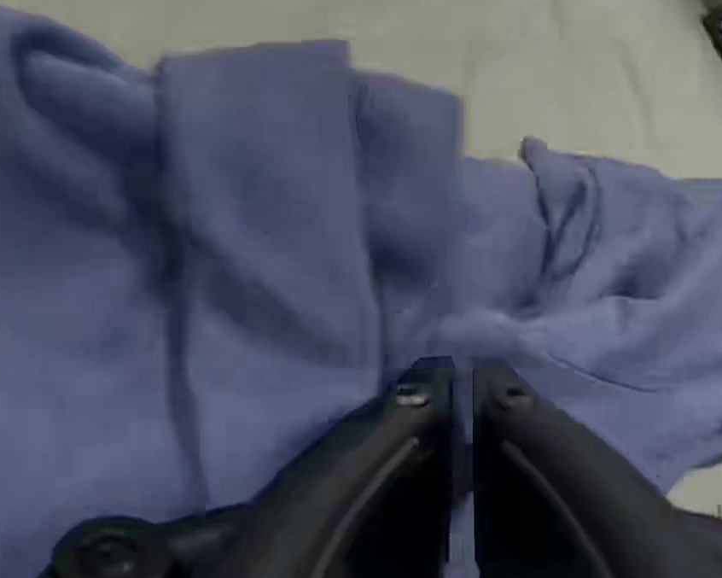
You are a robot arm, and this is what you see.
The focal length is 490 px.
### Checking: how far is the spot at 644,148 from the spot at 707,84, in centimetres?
32.9

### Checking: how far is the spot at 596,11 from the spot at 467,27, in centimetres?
21.8

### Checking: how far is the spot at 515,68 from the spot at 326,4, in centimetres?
11.5

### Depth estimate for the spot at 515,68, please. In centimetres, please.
23.2

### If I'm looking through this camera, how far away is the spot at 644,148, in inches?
11.2

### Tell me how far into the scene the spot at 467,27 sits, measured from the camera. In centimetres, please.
22.1

